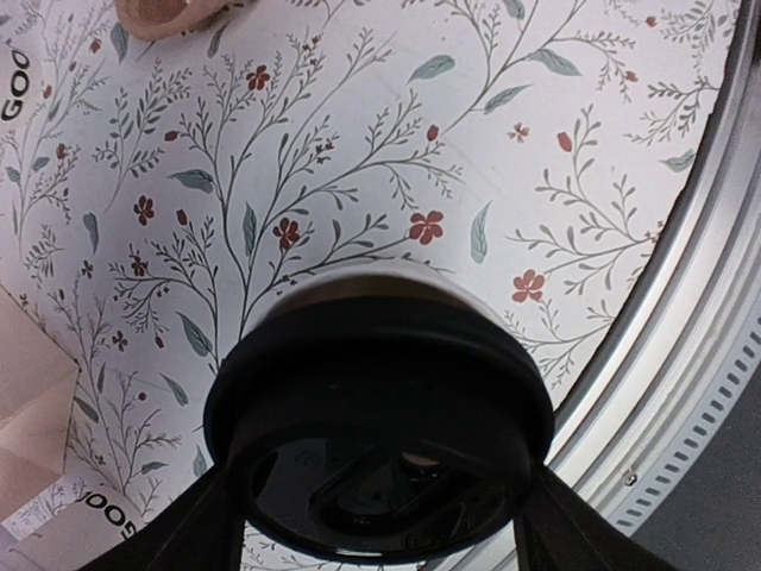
How far forward of the tool tip is the metal rail at pixel [703, 357], along the tool axis? I need it in millimeters. Number only.
97

Quick one: lateral offset from the jaws to the metal rail at pixel [703, 357]? I need it in millimeters.
210 to the right

What lateral and vertical jog brings the TCP onto the line toward the black lid at pixel [381, 428]? I need it in millimeters.
0 to the right; 38 up

